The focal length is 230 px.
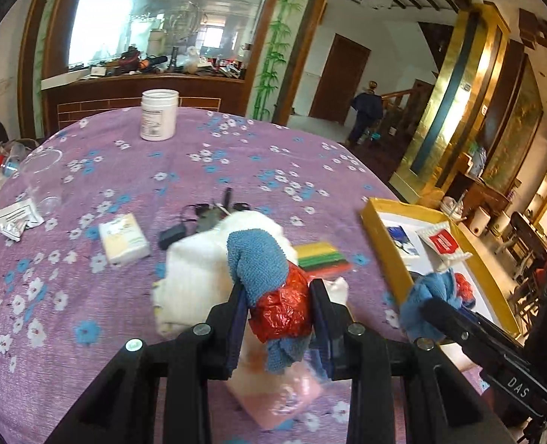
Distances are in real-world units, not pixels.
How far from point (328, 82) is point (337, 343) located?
17.617ft

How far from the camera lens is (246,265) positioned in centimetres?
11.1

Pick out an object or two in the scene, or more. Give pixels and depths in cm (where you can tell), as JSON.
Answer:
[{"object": "pink packet", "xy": [280, 396], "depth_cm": 12.8}, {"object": "cream tissue pack", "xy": [125, 239], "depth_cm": 20.9}, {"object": "red plastic bag", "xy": [284, 310], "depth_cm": 9.9}, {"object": "white cloth", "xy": [201, 261], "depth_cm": 17.0}, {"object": "black charger", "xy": [171, 235], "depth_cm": 23.7}, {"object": "clear cup", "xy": [40, 179]}]

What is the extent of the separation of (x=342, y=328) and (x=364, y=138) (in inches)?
148.28

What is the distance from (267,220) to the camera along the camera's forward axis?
20.4 cm

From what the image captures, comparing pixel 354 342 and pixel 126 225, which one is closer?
pixel 354 342

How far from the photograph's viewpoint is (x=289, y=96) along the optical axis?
119.3 centimetres

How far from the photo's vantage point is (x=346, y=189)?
0.48 m

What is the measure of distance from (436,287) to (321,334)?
10.8cm

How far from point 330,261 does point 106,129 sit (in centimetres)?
57.9

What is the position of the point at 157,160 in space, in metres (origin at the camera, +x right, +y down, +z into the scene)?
(-0.219, -0.117, 0.386)

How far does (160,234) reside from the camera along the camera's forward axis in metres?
0.25

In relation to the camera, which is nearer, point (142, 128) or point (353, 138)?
point (142, 128)

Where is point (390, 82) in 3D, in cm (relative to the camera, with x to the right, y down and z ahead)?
(272.3, -328.6, 416.7)

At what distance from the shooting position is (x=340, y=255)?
28.3 cm

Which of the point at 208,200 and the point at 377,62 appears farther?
the point at 377,62

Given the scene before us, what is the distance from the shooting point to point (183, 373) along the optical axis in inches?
2.12

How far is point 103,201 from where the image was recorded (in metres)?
0.27
